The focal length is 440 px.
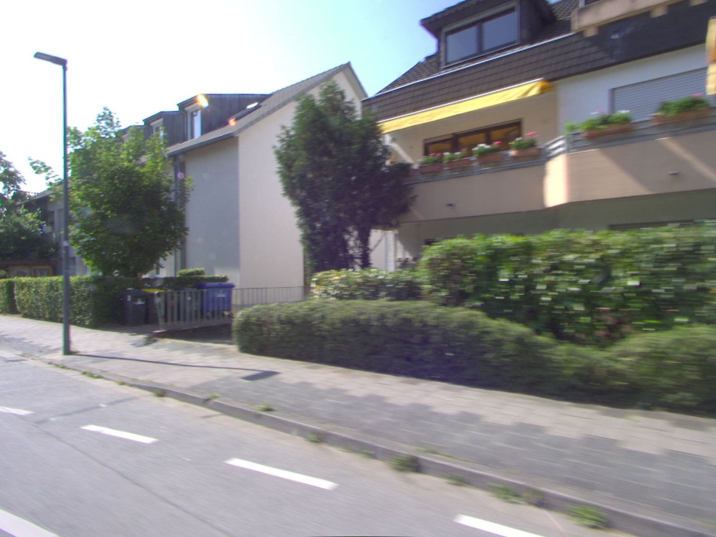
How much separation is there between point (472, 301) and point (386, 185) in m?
5.74

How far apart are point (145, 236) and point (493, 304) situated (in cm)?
1164

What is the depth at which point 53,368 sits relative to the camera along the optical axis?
25.2 ft

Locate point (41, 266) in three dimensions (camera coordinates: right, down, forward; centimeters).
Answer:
(-1788, -11, 2490)

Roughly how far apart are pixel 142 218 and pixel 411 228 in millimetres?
8434

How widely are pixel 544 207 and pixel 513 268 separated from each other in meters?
3.56

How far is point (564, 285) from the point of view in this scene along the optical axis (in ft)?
18.8

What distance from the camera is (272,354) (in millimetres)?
8077

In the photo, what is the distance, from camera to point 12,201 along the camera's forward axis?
95.6 feet

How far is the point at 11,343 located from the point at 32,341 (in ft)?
1.48

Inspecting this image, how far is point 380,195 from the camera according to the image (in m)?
10.8

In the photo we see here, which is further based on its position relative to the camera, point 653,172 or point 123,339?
point 123,339

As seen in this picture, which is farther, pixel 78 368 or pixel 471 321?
pixel 78 368

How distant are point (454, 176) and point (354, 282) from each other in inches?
158

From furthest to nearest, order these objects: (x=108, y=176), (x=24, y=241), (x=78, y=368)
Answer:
(x=24, y=241) > (x=108, y=176) > (x=78, y=368)

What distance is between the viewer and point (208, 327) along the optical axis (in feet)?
39.8

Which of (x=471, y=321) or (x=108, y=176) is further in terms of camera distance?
(x=108, y=176)

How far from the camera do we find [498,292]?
636 centimetres

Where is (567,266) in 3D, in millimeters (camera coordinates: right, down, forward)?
(2737, -17, 5723)

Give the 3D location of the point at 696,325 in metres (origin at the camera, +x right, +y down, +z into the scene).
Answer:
(3.81, 0.61, 4.93)

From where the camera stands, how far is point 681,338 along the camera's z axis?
444 centimetres

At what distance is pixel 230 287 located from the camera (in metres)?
15.7

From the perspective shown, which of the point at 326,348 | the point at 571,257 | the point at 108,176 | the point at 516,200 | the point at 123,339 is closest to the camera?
the point at 571,257
